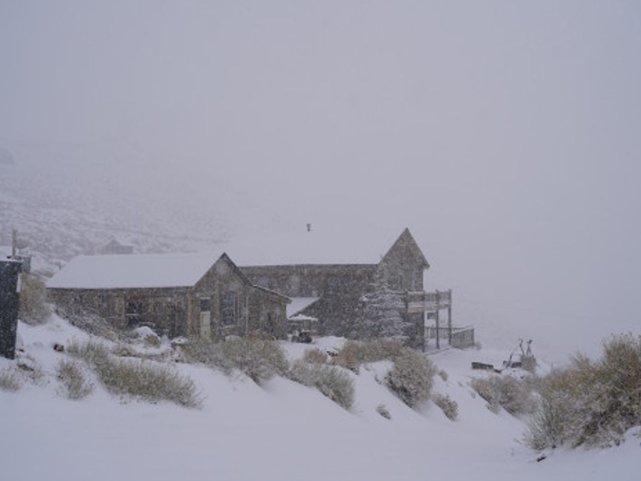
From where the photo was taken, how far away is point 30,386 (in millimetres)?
6751

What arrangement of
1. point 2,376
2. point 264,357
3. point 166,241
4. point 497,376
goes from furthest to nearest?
point 166,241 > point 497,376 > point 264,357 > point 2,376

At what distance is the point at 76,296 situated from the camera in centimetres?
2331

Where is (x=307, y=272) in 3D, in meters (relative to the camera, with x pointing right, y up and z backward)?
(-0.88, -2.15, -33.63)

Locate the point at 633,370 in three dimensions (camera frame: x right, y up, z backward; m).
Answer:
(4.43, -1.84, -7.04)

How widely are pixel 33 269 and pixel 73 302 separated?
15.2m

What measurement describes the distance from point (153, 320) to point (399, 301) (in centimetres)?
1506

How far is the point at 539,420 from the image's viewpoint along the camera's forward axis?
8035 millimetres

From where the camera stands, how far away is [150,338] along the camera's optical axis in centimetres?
1780

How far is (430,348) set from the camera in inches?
1310

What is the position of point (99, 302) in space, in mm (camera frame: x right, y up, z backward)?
(-10124, -2861, -22929)

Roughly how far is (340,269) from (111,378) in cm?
2555

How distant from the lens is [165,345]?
17.5 meters

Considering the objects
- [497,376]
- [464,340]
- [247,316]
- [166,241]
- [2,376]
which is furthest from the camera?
[166,241]

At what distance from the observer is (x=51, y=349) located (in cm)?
852

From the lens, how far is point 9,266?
749cm

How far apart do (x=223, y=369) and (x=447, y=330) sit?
93.2ft

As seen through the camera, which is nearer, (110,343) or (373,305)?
(110,343)

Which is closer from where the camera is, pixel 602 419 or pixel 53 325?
pixel 602 419

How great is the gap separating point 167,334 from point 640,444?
19733 millimetres

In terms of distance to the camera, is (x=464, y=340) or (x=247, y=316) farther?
(x=464, y=340)

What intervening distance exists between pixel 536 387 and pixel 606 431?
59.6 ft

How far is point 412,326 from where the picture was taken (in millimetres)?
33590
